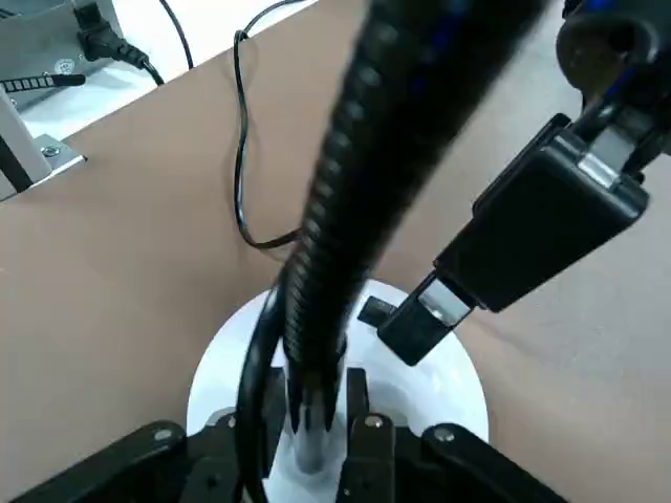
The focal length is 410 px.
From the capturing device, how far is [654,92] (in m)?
0.097

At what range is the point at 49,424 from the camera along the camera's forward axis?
0.183m

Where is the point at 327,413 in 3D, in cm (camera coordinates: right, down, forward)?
(-0.3, 4.4, 11.4)

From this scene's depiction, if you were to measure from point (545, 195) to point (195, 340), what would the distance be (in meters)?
0.181

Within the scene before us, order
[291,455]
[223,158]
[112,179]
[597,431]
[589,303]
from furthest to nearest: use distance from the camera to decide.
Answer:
[223,158] → [112,179] → [589,303] → [597,431] → [291,455]

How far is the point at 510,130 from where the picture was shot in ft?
1.191

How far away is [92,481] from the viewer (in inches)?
3.37

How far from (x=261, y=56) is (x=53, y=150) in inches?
8.32

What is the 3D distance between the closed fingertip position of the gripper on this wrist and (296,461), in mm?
37

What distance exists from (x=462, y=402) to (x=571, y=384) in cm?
7.1

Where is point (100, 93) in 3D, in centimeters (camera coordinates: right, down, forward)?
(-20.6, -14.2, 34.9)

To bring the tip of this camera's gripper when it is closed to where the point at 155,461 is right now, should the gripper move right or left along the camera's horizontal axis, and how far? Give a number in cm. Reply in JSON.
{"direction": "left", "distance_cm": 3.5}

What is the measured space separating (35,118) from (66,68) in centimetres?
5.8

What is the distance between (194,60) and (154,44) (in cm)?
4.5

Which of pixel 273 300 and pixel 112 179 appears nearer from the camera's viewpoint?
pixel 273 300

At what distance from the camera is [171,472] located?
0.322 feet

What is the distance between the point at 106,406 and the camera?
0.191 metres

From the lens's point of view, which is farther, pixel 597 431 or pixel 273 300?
pixel 597 431

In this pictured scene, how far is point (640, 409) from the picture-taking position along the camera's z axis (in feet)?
0.700

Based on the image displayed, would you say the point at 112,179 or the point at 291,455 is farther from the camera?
the point at 112,179

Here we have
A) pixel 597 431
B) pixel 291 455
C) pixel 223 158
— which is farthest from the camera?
pixel 223 158

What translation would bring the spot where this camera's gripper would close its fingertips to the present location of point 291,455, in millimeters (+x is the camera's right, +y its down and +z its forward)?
(-11, 33, 14)

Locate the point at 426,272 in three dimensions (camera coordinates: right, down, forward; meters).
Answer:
(0.056, 0.010, 0.257)

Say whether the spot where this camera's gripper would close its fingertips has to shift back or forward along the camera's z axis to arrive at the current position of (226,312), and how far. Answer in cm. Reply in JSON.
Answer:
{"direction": "forward", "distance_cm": 7.1}

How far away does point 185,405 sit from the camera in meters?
0.194

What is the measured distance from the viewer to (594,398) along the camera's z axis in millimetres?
215

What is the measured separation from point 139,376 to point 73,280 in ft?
0.246
